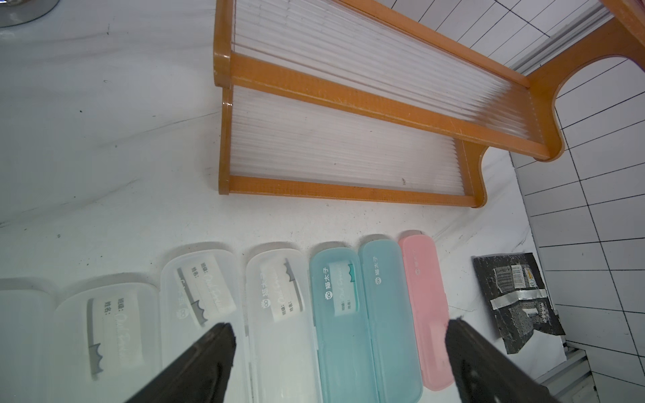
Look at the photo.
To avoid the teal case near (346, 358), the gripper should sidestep left.
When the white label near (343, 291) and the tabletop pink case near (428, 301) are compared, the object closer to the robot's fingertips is the white label.
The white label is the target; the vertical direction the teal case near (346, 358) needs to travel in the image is up.
